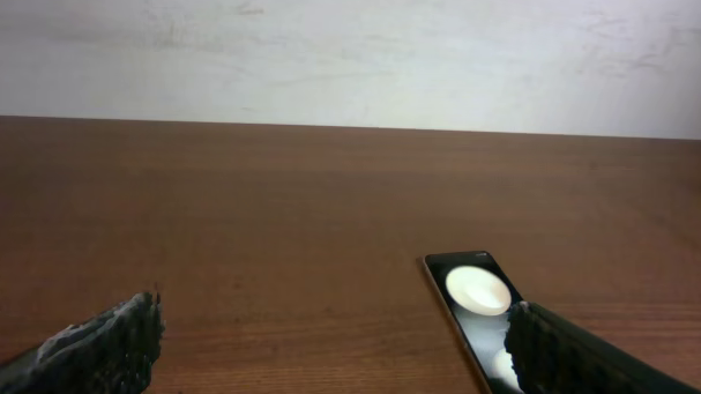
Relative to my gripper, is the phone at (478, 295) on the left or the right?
right
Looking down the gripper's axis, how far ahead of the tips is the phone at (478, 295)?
18.2 cm
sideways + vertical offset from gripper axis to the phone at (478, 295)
11.9 cm to the right and 15.7 cm down
